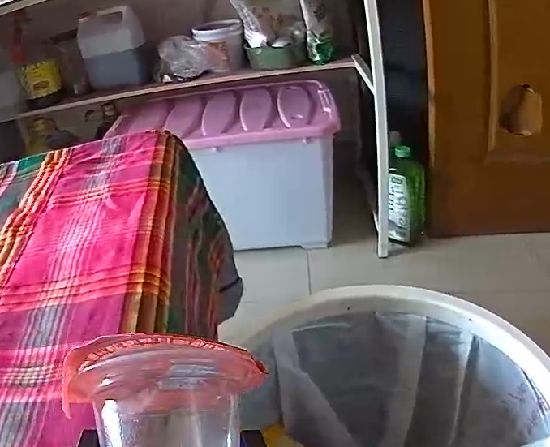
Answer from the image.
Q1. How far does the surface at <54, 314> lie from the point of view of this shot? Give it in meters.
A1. Roughly 0.282 m

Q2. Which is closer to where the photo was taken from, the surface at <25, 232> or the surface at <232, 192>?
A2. The surface at <25, 232>

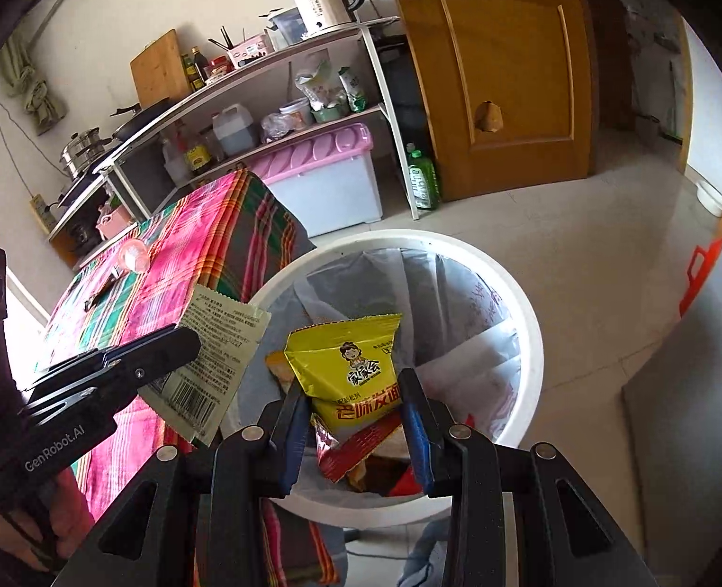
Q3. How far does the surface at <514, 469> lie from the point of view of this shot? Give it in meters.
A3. Roughly 0.062 m

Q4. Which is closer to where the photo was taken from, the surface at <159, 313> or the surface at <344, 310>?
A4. The surface at <159, 313>

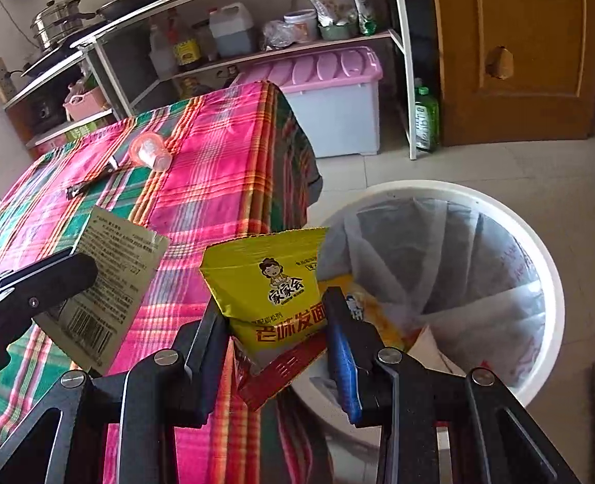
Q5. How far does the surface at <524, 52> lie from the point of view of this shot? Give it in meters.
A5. Roughly 0.728 m

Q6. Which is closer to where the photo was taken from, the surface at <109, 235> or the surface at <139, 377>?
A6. The surface at <139, 377>

